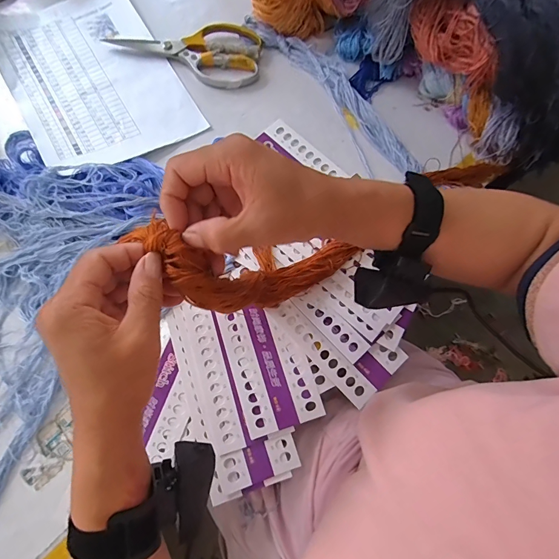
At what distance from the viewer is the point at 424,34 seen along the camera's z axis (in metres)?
0.464

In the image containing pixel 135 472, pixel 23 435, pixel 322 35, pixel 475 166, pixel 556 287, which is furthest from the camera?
pixel 322 35

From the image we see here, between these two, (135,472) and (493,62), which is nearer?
(135,472)

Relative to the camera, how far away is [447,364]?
1.096 m

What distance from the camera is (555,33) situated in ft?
1.356

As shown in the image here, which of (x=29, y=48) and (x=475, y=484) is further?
(x=29, y=48)

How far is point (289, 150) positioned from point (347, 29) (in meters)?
0.207

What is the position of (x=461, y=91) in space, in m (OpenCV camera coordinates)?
(0.237, -0.244, 0.494)

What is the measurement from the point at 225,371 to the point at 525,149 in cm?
47.5

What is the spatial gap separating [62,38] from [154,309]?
0.525m

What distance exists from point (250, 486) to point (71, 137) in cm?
48.0

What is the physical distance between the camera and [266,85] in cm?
52.1

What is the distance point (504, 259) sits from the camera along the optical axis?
307 mm

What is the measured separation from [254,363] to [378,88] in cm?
42.7

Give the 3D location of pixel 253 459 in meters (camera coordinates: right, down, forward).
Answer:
(-0.028, 0.188, 0.359)

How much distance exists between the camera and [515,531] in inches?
6.39

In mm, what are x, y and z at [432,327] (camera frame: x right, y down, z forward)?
(465, 152, 1108)

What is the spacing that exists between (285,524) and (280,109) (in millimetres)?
528

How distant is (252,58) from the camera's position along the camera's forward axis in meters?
0.517

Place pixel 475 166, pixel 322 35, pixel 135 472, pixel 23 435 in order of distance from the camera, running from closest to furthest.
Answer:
pixel 135 472 → pixel 23 435 → pixel 475 166 → pixel 322 35

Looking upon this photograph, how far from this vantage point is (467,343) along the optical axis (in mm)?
1093

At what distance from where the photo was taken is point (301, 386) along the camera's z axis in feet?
1.278

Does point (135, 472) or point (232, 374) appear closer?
point (135, 472)
